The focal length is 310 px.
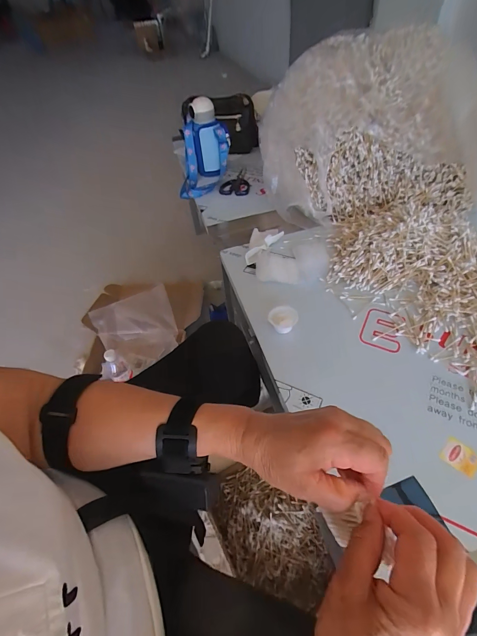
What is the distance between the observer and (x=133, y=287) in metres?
1.335

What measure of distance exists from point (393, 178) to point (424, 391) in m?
0.538

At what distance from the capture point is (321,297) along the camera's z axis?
2.092ft

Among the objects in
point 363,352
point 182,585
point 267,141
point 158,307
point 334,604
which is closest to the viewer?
point 334,604

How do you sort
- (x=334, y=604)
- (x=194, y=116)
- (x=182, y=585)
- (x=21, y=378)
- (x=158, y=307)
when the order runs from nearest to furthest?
(x=334, y=604), (x=21, y=378), (x=182, y=585), (x=194, y=116), (x=158, y=307)

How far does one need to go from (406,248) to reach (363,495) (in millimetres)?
541

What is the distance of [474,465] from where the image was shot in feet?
1.369

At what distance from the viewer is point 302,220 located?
0.789 meters

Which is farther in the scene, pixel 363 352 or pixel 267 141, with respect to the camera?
pixel 267 141

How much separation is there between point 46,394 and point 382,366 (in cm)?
48.5

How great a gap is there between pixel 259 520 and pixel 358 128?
0.911 metres

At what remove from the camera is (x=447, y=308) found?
22.63 inches

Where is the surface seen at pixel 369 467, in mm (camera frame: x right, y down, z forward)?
(95, 109, 227)

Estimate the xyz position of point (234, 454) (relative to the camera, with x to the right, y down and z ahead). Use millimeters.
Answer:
(-3, 116, 266)

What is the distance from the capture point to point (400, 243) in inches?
24.97

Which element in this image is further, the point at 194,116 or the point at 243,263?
the point at 194,116

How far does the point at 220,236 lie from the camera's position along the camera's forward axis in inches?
31.57

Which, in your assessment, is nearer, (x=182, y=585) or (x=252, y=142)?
(x=182, y=585)

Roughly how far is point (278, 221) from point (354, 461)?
691mm

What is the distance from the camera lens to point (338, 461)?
227 millimetres

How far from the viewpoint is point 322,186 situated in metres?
0.733

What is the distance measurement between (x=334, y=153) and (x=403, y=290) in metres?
0.361

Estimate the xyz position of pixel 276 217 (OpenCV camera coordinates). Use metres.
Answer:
(0.101, -0.268, 0.833)
